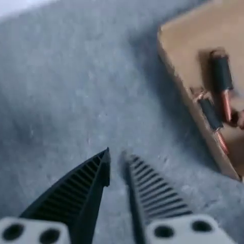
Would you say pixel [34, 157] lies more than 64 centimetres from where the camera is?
No
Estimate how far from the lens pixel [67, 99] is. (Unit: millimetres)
About 267 millimetres
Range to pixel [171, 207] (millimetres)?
About 87 millimetres
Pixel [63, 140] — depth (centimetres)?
About 25.9 centimetres
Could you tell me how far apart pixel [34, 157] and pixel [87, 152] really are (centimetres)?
About 6.2 centimetres
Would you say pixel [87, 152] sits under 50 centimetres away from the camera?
Yes
